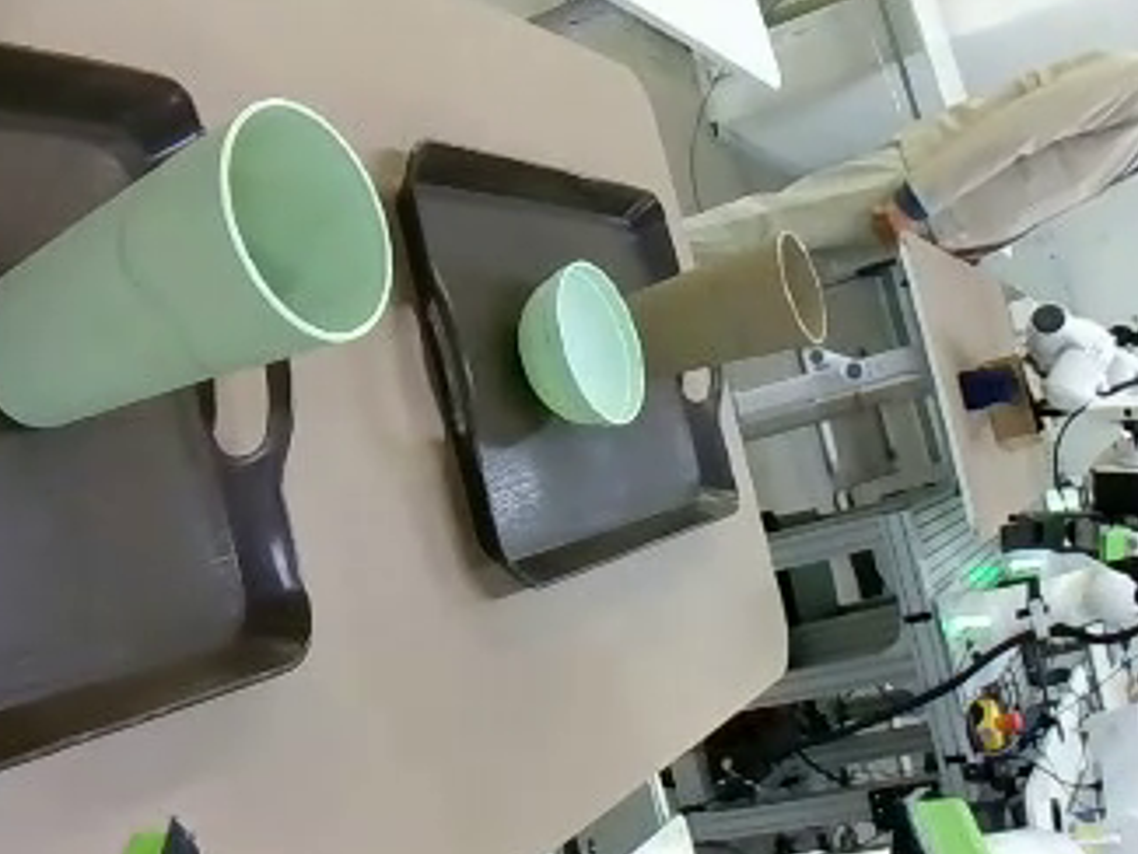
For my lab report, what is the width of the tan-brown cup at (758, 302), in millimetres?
roughly 68 millimetres
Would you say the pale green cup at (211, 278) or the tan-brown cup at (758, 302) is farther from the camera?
I'd go with the tan-brown cup.
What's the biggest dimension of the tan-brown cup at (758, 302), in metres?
Approximately 0.140 metres.
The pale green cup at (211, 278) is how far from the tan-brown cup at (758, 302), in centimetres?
They're about 55.2 centimetres apart.
